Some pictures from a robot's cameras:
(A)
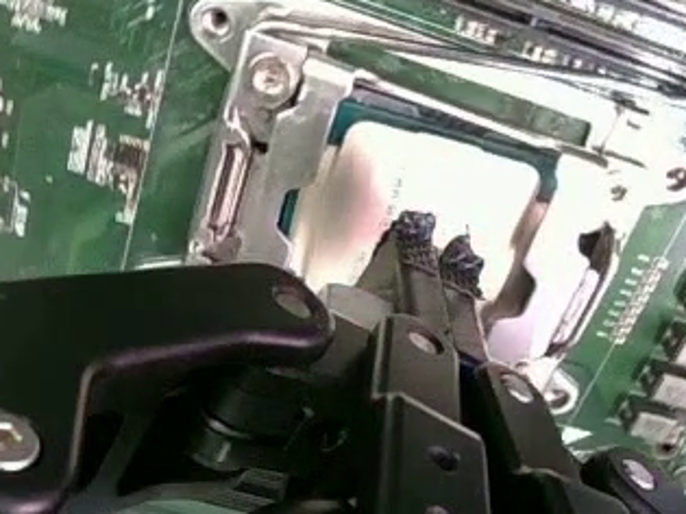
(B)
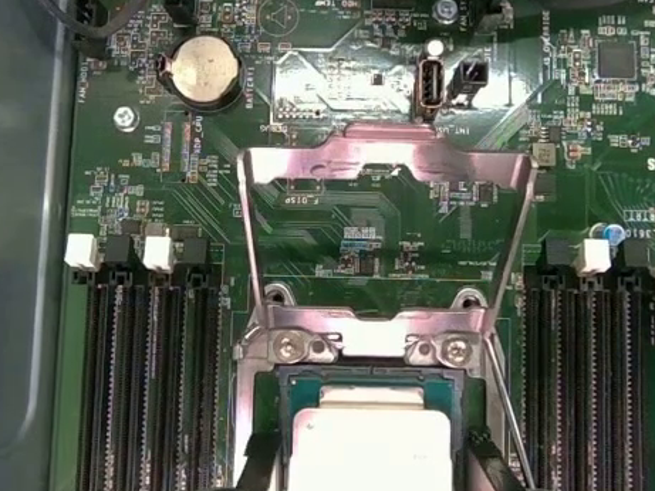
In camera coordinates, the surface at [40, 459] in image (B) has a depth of 0.160 m.
